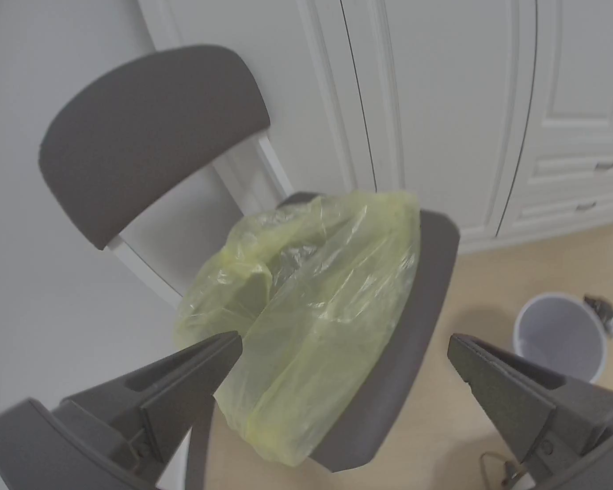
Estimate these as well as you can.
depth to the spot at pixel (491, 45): 24.7 cm
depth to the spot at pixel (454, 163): 46.2 cm
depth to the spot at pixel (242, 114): 38.8 cm
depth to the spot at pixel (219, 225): 85.1 cm
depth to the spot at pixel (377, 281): 26.6 cm
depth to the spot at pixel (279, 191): 55.5 cm
